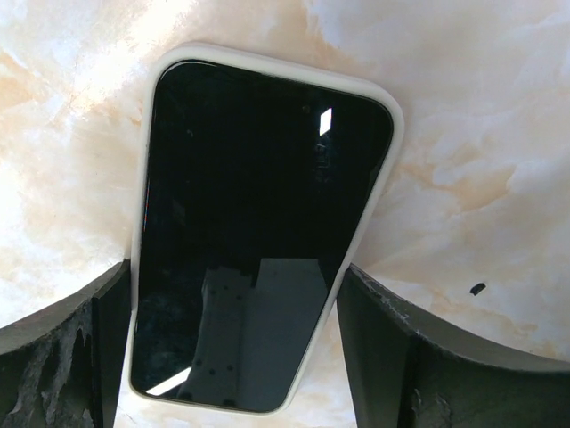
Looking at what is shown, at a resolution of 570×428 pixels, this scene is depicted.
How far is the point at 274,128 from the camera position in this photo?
116mm

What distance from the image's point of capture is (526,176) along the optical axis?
0.139 meters

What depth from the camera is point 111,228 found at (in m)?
0.136

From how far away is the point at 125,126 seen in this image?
0.118 metres

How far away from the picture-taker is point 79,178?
0.413 ft

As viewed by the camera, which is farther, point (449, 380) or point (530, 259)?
point (530, 259)

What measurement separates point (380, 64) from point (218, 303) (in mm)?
99

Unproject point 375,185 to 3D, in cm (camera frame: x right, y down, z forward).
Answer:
(2.9, -0.9, 12.9)

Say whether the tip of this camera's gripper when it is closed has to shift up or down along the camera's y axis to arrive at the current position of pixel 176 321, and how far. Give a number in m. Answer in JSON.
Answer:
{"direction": "down", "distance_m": 0.021}

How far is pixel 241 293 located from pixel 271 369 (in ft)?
0.144

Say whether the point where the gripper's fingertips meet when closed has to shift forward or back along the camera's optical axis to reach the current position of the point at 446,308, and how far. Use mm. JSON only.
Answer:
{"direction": "forward", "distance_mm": 20}

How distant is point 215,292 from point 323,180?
0.192ft

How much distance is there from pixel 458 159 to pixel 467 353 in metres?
0.081

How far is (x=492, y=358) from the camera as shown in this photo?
6.5 cm

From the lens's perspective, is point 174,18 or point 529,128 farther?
point 529,128

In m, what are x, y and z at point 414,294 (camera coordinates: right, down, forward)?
(0.053, 0.033, 0.163)

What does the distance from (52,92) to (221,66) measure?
0.176 feet

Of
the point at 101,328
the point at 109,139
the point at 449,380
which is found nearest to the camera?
the point at 449,380

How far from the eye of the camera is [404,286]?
16.0cm

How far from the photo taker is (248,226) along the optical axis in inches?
5.13

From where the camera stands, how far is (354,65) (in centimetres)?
11.6

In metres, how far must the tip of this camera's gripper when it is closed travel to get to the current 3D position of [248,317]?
0.019

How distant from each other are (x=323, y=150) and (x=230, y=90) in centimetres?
3.3

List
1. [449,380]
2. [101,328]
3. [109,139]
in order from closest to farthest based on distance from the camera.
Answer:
[449,380], [101,328], [109,139]

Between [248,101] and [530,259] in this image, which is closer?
[248,101]

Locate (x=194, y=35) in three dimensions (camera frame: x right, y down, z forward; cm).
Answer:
(-2.6, -5.1, 10.8)

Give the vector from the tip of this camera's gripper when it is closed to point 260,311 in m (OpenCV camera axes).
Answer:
(0.008, 0.016, 0.001)
